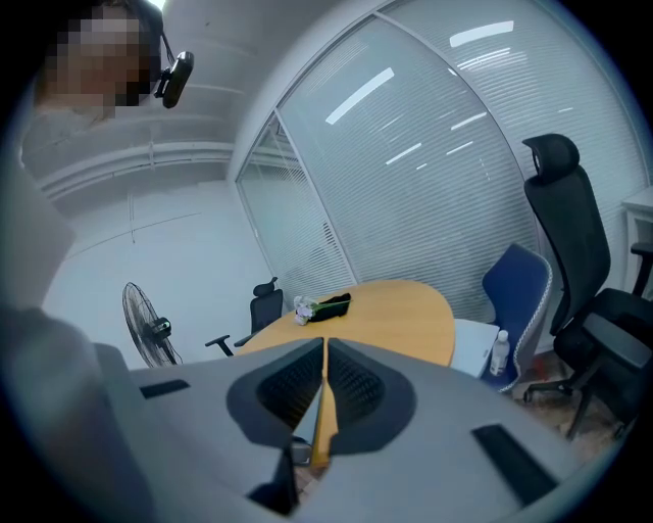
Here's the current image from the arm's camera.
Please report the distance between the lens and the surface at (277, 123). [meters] 1.070
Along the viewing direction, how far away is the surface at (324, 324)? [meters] 0.665
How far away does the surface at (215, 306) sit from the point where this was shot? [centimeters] 143.5
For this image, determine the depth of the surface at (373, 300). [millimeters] 693
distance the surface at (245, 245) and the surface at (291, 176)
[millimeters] 1120
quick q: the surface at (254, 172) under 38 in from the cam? No
